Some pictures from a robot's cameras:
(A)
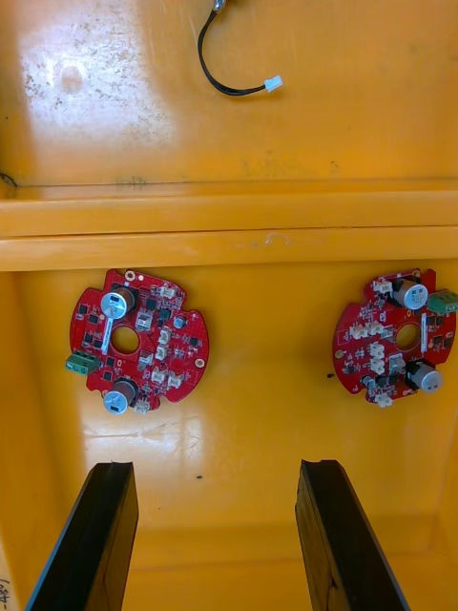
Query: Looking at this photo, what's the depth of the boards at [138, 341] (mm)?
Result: 240 mm
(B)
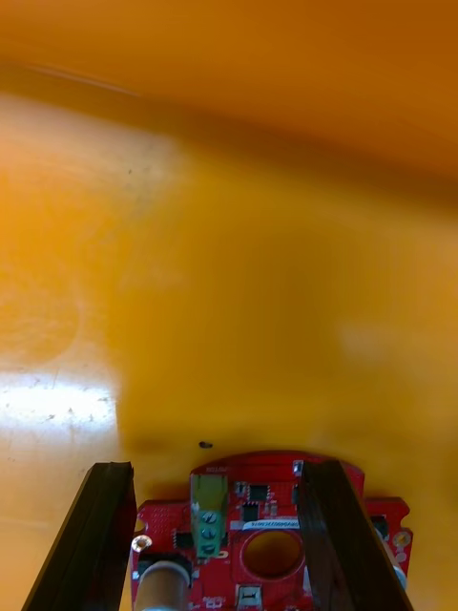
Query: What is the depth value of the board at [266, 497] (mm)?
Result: 118 mm
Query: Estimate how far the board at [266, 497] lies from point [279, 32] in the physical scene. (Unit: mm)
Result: 125 mm
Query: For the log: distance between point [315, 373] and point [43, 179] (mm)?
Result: 86 mm
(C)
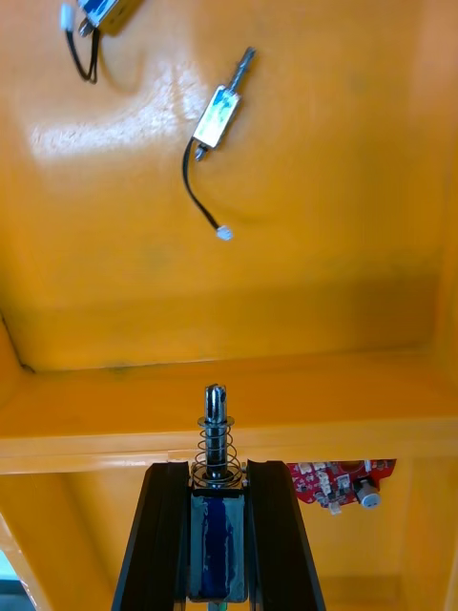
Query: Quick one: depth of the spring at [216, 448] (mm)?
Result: 100 mm
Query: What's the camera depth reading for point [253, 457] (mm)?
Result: 225 mm
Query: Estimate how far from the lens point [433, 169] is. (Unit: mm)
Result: 214 mm
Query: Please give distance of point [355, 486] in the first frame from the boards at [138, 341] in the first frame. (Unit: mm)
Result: 208 mm
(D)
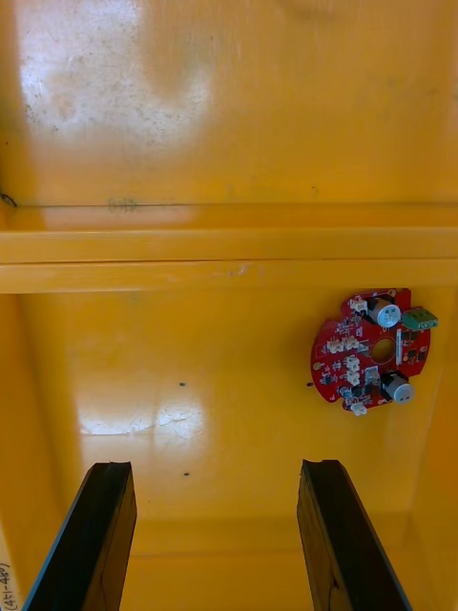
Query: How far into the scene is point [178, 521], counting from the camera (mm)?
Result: 324 mm
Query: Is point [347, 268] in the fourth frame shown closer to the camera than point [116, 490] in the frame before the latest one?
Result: Yes
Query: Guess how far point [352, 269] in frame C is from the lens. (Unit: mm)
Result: 242 mm
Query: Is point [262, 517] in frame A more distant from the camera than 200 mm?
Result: Yes
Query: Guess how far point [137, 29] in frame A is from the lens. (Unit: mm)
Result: 197 mm
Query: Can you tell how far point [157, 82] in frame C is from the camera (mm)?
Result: 205 mm
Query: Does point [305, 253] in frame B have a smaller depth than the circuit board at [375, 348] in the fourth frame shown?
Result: Yes
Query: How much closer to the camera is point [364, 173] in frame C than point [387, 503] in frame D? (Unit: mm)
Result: 104 mm
